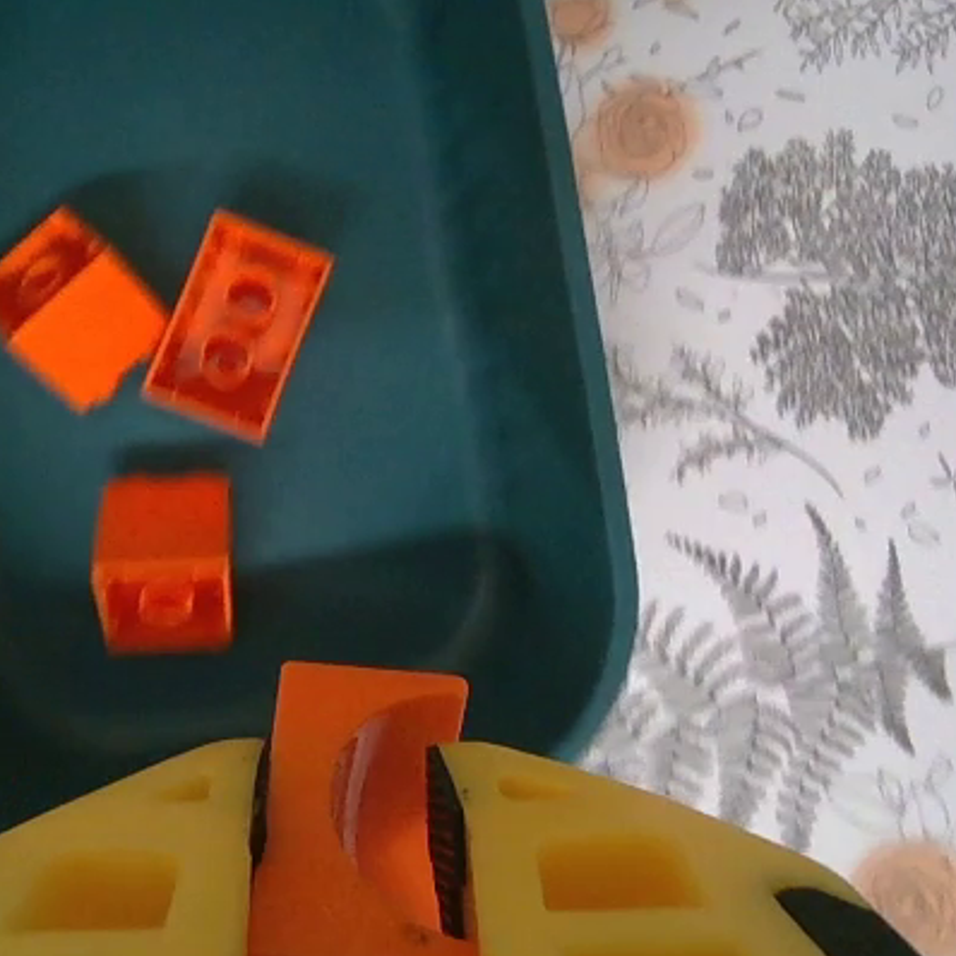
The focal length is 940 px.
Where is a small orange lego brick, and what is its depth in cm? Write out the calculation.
Pixel: (246, 308)
Edges: (201, 418), (278, 231)
Apparent size = sqrt((278 - 201)^2 + (418 - 231)^2) = 202 px
True size ≈ 4.9 cm
Depth = focal length * true size / apparent size = 940 * 4.9 / 202 = 22.8 cm
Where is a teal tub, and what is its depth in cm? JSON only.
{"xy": [142, 39], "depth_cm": 25.2}
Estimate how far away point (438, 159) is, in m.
0.255
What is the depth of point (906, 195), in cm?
27.9
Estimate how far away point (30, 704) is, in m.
0.240
